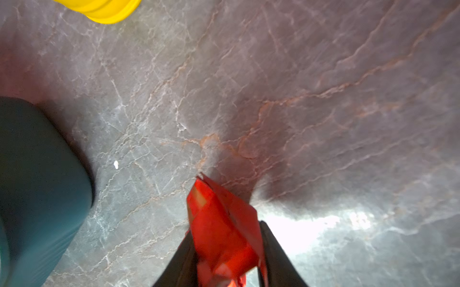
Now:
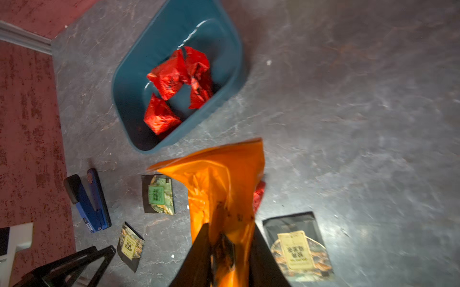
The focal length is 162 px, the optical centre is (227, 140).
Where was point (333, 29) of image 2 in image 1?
[180, 108]
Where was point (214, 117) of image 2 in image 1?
[79, 243]
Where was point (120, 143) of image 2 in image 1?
out of view
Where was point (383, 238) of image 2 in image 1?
out of view
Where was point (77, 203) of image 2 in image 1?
out of view
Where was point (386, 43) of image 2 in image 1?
[262, 129]
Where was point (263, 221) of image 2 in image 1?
out of view
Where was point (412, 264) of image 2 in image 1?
out of view
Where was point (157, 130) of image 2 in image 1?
out of view
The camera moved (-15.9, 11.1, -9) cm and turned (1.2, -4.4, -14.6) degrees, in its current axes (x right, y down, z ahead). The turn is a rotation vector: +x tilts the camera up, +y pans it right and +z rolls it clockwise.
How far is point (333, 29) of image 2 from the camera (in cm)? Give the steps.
Match in image 1: (180, 108)
Lens distortion: small, but non-square pixels can throw off triangulation
Depth: about 21.2 cm
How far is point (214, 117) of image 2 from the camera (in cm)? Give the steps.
Match in image 1: (79, 243)
Lens distortion: small, but non-square pixels can throw off triangulation
Depth: about 29.0 cm
